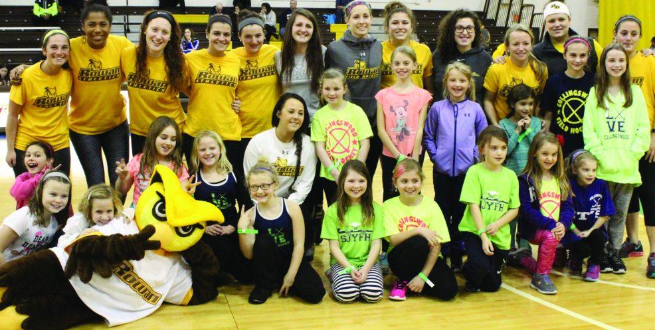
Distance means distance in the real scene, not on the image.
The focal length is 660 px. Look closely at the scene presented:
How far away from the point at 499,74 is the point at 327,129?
1216 millimetres

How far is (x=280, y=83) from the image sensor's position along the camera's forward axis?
172 inches

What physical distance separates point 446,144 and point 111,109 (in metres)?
2.13

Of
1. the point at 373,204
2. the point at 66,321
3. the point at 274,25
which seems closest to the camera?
the point at 66,321

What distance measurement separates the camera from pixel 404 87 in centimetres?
423

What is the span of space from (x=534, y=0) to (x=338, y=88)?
15.2m

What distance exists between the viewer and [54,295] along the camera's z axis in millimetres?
3209

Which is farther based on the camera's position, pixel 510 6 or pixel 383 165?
pixel 510 6

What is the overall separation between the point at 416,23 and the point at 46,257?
9.37 ft

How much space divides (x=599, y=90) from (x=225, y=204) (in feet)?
7.85

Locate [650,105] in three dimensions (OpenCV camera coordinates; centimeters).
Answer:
(214, -40, 436)

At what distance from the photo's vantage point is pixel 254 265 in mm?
3725

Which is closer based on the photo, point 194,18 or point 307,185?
point 307,185

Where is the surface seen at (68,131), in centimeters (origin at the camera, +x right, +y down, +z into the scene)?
(-167, -22, 426)

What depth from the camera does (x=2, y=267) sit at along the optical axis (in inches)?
122

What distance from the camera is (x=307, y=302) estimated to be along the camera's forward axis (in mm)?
3692

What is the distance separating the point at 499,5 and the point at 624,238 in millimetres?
13159

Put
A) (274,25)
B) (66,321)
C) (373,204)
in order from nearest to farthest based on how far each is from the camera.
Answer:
1. (66,321)
2. (373,204)
3. (274,25)

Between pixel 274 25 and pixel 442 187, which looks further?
pixel 274 25

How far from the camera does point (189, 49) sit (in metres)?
11.5

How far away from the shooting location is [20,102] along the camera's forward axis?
13.2ft

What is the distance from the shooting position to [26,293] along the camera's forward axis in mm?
3141

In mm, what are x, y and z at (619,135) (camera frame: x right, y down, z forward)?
(1786, -179, 4031)
